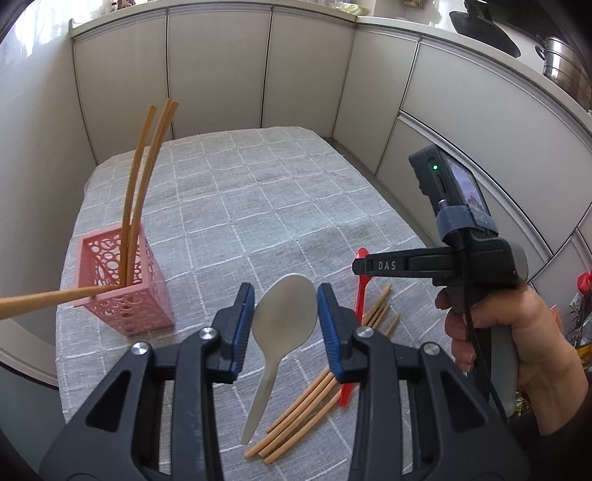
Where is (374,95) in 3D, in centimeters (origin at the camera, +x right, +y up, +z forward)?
(31.9, 57.3, 73.7)

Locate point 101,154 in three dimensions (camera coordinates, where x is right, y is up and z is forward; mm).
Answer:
(-787, 344, 629)

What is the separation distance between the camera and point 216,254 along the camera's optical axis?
0.275m

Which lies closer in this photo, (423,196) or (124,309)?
(124,309)

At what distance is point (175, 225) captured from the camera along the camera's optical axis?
29.6 cm

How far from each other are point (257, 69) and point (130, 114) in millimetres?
521

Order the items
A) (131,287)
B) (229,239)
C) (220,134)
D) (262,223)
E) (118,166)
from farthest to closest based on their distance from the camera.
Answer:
(220,134), (118,166), (262,223), (229,239), (131,287)

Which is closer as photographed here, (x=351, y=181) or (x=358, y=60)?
(x=351, y=181)

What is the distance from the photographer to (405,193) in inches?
30.22

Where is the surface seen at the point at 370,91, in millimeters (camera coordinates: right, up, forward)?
(307, 599, 748)

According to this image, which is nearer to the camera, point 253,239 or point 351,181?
point 253,239

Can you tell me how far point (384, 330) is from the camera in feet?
0.791

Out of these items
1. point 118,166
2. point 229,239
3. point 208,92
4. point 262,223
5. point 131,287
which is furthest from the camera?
point 208,92

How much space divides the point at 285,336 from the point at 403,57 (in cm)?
89.2

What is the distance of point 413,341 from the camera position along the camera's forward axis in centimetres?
23.4

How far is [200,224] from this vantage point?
0.305 metres

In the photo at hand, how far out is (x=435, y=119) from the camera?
0.550 meters

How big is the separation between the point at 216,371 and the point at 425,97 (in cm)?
83.0

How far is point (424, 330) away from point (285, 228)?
23.8cm

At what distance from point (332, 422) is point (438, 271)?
170 millimetres

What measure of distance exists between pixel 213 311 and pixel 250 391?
95mm

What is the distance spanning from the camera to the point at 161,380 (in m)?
0.061

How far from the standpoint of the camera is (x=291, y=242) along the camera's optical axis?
307 mm
